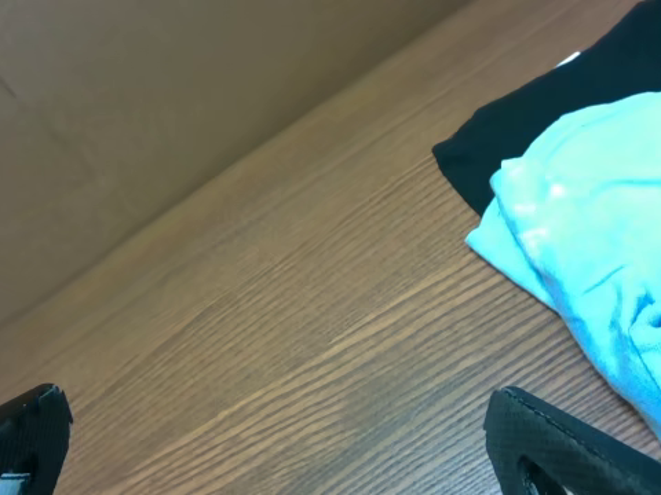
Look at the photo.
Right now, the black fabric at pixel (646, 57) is 41.8cm from the gripper tips.
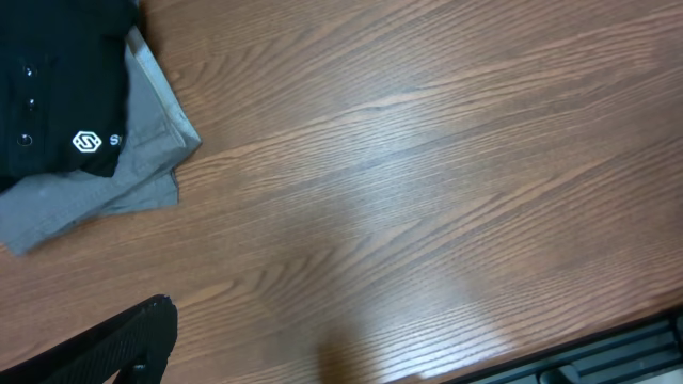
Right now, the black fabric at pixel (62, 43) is 42.7cm from the gripper tips.
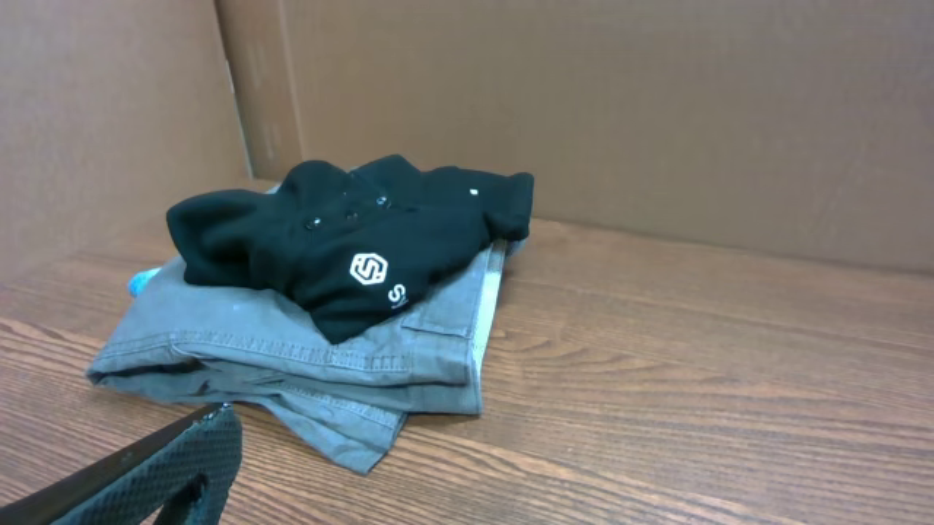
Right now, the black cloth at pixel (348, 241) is 23.6cm from the gripper tips.
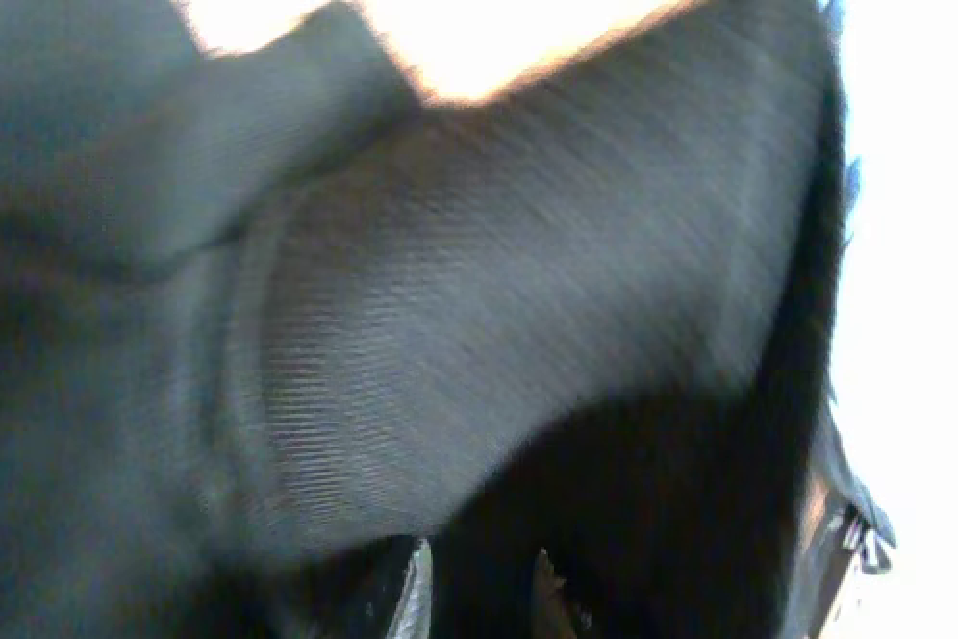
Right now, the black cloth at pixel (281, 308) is 6.3cm from the gripper tips.
